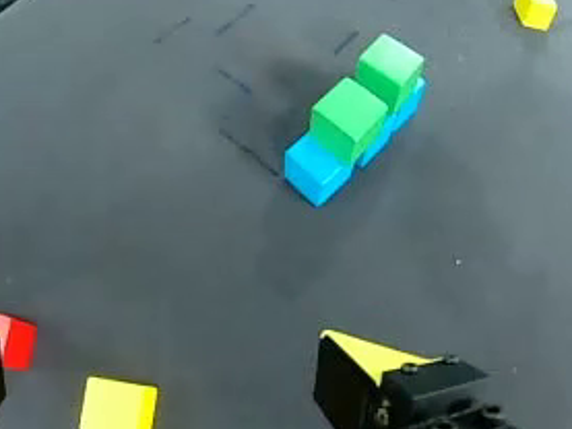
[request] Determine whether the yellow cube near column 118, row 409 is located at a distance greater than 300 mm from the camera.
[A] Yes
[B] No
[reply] B
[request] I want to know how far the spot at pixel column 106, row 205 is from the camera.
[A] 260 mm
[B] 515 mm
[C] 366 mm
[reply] A
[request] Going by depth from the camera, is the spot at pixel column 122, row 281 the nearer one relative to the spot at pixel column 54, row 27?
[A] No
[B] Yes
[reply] B
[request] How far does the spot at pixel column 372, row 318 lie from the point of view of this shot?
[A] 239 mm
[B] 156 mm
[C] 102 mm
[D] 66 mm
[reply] A
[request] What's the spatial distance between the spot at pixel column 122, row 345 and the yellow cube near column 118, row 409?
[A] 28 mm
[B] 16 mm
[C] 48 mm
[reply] C
